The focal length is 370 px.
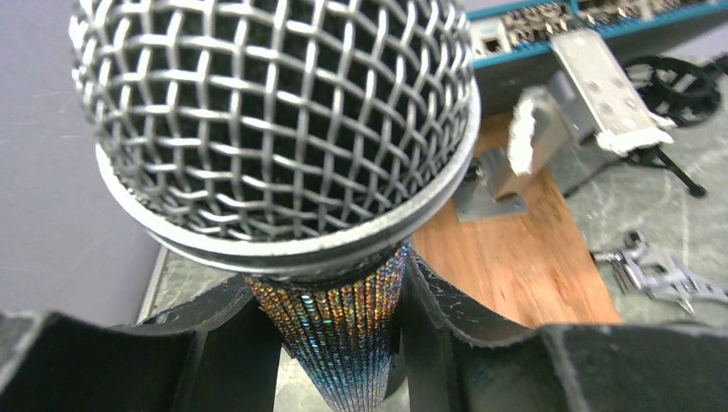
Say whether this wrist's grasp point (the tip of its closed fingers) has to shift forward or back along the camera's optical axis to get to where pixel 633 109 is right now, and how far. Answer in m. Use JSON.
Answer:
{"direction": "forward", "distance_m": 0.109}

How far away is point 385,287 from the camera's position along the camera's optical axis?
91 mm

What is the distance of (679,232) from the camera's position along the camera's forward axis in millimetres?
504

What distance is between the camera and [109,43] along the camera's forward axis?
0.050 m

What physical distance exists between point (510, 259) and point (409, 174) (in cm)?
45.3

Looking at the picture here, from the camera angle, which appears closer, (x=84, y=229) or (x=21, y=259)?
(x=21, y=259)

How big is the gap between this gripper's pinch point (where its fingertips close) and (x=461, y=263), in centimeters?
35.2

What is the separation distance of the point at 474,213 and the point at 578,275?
0.148 metres

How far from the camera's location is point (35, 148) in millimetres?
338

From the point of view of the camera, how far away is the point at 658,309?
0.453m

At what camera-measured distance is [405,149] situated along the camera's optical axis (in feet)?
0.199

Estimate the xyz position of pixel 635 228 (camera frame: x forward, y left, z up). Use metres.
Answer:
(0.507, -0.377, -0.028)

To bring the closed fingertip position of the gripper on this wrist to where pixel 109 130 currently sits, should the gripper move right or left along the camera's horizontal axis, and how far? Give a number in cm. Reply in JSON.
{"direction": "left", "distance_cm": 3.3}

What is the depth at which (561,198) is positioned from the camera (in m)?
0.517

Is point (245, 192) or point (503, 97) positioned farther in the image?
point (503, 97)

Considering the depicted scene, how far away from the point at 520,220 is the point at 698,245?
0.793 ft

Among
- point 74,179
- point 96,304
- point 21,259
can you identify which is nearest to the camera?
point 21,259

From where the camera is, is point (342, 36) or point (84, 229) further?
point (84, 229)

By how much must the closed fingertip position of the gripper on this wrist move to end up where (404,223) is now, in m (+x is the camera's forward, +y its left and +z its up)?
(-0.084, -0.013, 0.015)

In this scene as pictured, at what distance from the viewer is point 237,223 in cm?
6.0

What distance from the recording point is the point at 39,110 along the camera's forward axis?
34.2cm

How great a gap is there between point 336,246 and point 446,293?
5.2 centimetres

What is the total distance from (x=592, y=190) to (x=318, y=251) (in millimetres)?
587

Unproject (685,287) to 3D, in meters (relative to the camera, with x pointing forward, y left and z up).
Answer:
(0.453, -0.399, -0.097)

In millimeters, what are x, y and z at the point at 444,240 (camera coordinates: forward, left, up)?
(486, -106, -42)

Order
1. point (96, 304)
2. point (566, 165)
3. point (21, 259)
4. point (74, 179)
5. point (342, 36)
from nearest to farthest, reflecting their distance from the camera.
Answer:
point (342, 36) < point (21, 259) < point (74, 179) < point (96, 304) < point (566, 165)

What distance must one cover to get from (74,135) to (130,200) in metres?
0.419
